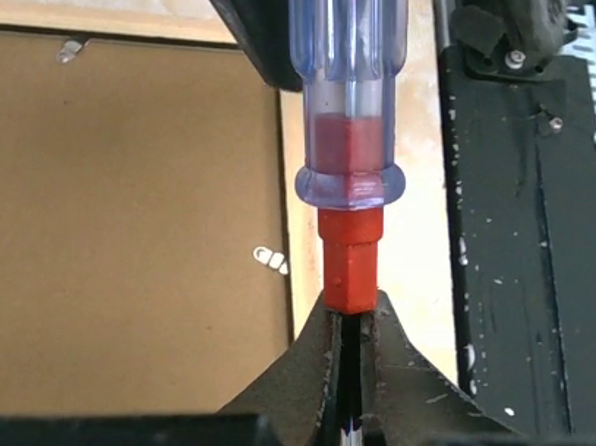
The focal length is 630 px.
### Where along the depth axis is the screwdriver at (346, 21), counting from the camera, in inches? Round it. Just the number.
4

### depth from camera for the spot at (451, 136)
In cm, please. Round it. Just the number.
41

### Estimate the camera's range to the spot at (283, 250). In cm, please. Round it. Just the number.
35

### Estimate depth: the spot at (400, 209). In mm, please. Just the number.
387

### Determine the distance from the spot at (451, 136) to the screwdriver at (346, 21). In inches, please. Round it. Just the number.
13

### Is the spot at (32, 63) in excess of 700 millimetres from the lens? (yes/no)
no

